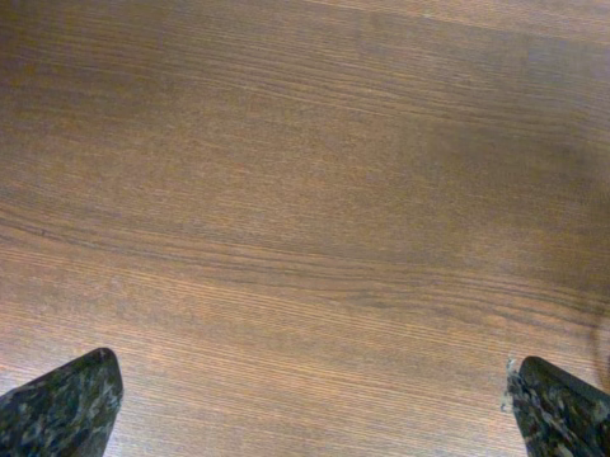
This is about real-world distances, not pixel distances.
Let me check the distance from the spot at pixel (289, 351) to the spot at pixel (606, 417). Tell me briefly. Close to 285 mm.
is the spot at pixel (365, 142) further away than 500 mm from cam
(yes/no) No
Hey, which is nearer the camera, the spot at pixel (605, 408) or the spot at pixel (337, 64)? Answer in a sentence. That would be the spot at pixel (605, 408).
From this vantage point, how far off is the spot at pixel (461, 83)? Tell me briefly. Roughly 375 mm from the viewpoint.
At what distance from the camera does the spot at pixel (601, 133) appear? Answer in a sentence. Its depth is about 358 mm.
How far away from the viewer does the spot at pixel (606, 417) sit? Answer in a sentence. The depth is 65 mm.
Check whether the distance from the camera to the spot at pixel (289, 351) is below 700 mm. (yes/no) Yes
